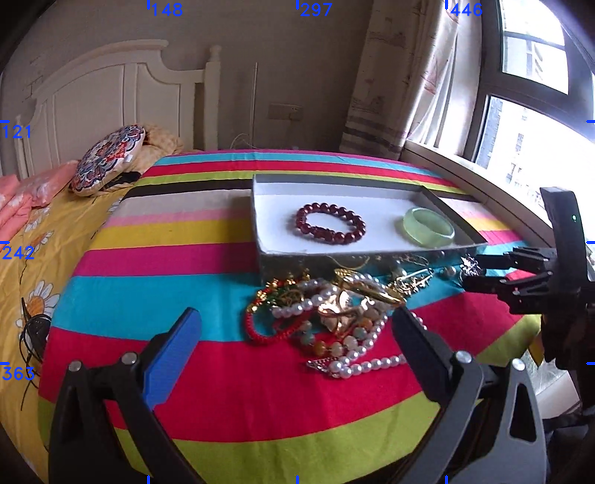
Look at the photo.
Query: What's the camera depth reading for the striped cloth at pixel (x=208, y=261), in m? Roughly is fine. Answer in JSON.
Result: {"estimate_m": 0.20}
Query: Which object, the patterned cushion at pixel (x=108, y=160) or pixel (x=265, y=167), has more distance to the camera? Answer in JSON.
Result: {"estimate": "patterned cushion at pixel (x=108, y=160)"}
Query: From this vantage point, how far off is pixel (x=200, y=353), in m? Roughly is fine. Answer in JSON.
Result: {"estimate_m": 0.13}
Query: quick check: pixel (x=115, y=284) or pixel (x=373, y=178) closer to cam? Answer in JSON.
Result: {"estimate": "pixel (x=115, y=284)"}
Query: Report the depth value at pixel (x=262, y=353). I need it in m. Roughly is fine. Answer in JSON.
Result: {"estimate_m": 0.14}
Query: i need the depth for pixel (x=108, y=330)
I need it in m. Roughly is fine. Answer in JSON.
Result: {"estimate_m": 0.12}
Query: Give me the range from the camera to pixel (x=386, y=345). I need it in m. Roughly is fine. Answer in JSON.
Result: {"estimate_m": 0.15}
